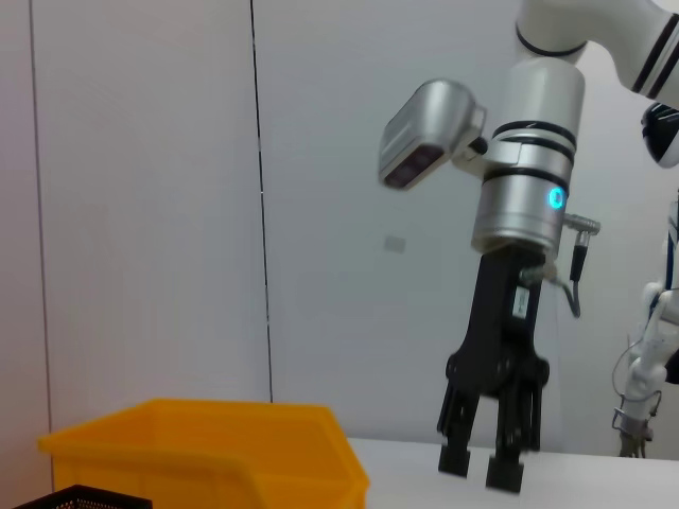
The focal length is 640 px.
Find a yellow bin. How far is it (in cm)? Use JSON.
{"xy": [183, 455], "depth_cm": 43.8}
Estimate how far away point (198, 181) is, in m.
0.813
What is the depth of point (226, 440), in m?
0.573
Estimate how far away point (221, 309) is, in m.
0.840
